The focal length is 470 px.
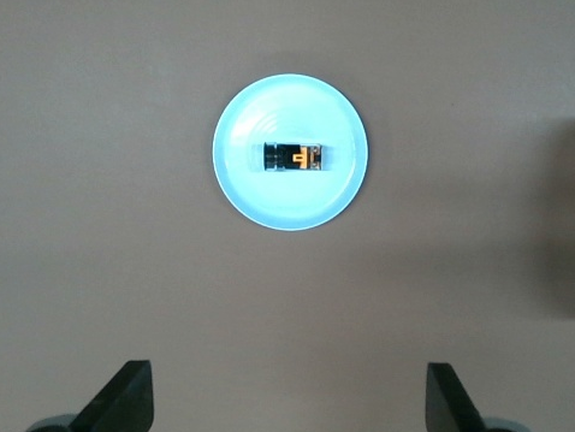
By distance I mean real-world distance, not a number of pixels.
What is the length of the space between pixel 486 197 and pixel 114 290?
19.21 inches

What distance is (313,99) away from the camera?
55.7 cm

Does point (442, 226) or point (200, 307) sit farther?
point (200, 307)

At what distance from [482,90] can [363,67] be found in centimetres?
14.7

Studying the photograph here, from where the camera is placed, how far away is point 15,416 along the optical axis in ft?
2.145

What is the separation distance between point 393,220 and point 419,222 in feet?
0.104

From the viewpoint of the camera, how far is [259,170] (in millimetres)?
577

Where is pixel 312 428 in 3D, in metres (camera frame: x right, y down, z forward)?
(0.034, 0.285, 0.624)

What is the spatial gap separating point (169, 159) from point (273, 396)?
0.337 metres

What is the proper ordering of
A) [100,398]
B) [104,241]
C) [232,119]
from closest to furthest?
[100,398]
[232,119]
[104,241]

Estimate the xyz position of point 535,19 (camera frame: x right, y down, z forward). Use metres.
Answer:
(0.295, -0.233, 0.529)

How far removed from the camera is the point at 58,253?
0.616 m

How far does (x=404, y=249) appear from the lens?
1.907 ft

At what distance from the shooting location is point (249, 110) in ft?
1.852

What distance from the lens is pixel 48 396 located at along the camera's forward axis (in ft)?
2.120

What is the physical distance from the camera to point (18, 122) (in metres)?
0.596

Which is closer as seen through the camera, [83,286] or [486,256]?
[486,256]

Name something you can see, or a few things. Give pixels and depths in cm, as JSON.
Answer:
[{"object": "plate", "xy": [252, 183], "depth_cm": 58.1}, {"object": "switch", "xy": [295, 158], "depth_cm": 53.9}]
